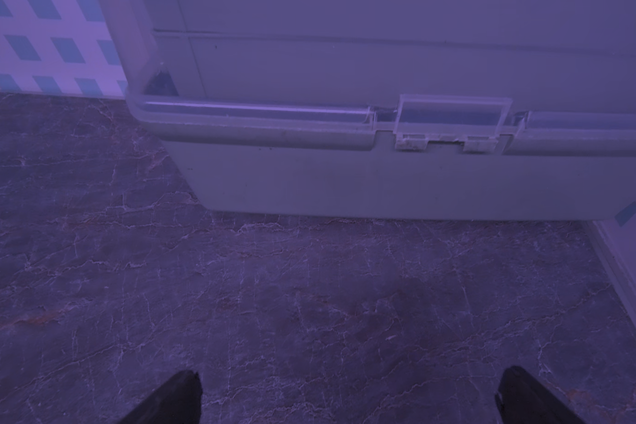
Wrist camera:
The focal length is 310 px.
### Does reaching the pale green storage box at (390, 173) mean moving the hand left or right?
Right.

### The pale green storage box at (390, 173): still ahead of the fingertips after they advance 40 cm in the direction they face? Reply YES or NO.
NO.

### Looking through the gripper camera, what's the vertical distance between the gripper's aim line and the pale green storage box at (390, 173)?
Up 1.1 cm.

